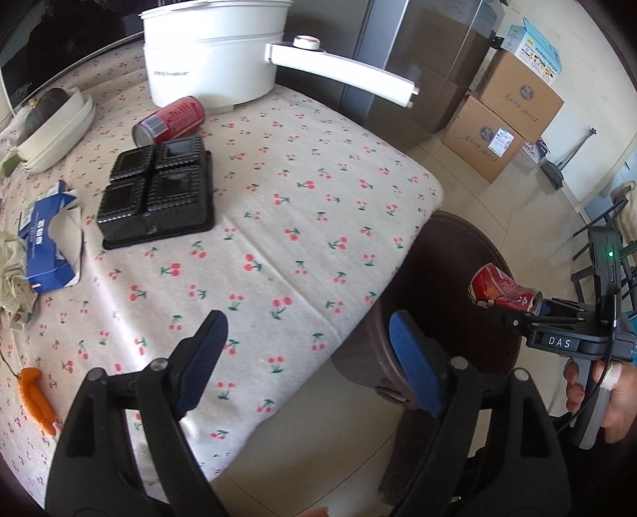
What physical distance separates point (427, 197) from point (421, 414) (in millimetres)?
440

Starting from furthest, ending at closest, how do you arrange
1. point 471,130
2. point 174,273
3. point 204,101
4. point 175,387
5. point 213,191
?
point 471,130 > point 204,101 > point 213,191 > point 174,273 > point 175,387

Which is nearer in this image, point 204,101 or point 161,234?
point 161,234

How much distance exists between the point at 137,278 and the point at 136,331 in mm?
44

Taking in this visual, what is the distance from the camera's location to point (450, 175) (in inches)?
32.70

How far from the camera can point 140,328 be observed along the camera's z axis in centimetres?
14.2

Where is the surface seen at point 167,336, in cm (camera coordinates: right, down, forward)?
(-9.9, 6.1, 14.5)

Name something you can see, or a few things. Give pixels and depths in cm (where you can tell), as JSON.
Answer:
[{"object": "torn blue carton", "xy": [46, 241]}, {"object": "cherry-print tablecloth", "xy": [303, 223], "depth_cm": 21.6}, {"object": "black plastic tray", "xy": [157, 193], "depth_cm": 16.9}, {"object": "white electric pot", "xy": [215, 52], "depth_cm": 21.3}]

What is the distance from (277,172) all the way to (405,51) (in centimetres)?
36.7

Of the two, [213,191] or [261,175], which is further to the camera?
[261,175]

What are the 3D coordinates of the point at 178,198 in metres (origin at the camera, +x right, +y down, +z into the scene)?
(-0.102, -0.041, 0.171)

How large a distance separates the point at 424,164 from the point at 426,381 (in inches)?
36.50

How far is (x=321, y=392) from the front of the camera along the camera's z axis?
0.426 metres

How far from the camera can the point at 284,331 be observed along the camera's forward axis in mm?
163

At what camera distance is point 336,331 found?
0.558ft

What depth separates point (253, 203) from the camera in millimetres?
220

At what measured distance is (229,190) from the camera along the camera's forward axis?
0.224 meters

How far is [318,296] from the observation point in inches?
7.14
